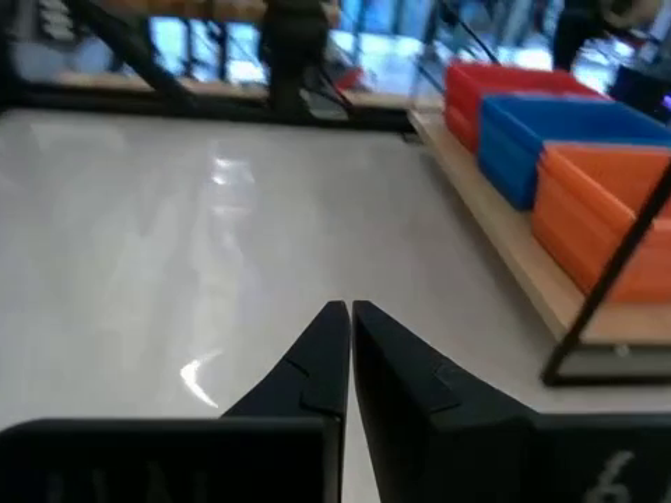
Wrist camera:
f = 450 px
- So how far away from us is the spot at column 469, row 189 in this picture (centimetres)? Reply in plain English.
- The spot at column 469, row 189 sits about 43.5 centimetres away.
- Give an estimate of the distance between the spot at column 298, row 235 and the spot at column 239, row 130. [centimetres] Reply in plain English.
- The distance is about 24.4 centimetres.
- Looking at this photo, what's the depth of the spot at column 239, row 130 (centimetres)? Reply in plain English.
- I'd say 59.0 centimetres.
- What's farther from the viewpoint: the spot at column 359, row 189 or the spot at column 77, row 380? Reply in plain English.
- The spot at column 359, row 189, I'd say.
